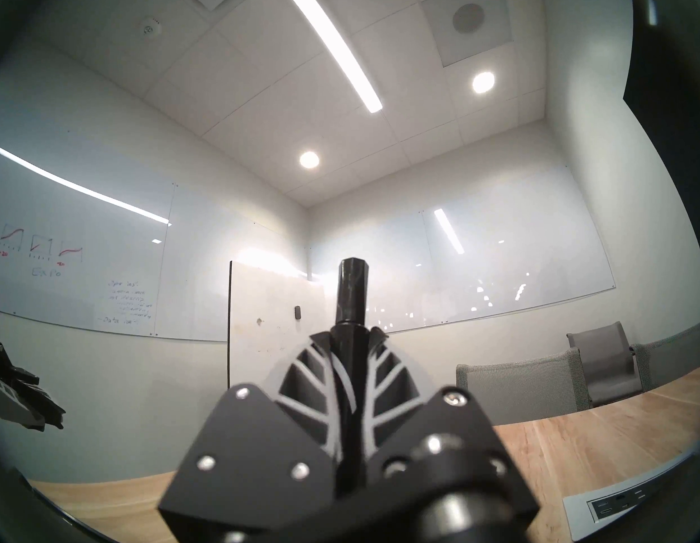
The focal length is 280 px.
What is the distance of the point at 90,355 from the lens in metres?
1.323

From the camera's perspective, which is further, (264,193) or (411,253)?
(264,193)

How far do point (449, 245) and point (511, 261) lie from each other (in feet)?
1.891

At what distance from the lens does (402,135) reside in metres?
2.612

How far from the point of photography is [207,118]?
220.7 centimetres

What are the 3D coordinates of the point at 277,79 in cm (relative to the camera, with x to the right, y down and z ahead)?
(-56.8, -150.1, 195.0)

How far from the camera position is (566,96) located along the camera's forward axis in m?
1.711

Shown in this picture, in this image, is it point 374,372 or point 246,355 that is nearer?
point 374,372

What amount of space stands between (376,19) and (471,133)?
4.955ft

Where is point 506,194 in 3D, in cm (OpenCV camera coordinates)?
(146.4, -71.5, 241.6)

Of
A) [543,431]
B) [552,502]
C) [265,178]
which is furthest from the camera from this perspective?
[265,178]

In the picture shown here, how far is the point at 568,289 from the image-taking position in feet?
6.558

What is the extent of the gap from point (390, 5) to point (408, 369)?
226.0cm

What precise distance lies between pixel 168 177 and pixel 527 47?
9.999 ft

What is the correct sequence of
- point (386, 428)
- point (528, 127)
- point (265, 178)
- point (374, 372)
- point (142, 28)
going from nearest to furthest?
point (386, 428) → point (374, 372) → point (142, 28) → point (528, 127) → point (265, 178)

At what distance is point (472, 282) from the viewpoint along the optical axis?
240.0 centimetres

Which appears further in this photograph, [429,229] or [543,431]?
[429,229]

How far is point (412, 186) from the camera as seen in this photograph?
9.723 feet

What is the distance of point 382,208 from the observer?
3086 millimetres

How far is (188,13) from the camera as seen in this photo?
1348mm

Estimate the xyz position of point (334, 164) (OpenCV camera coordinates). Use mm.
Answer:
(-163, -1176, 2921)

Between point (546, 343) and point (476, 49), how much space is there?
7.690 ft

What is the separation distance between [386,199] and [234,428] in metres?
3.179
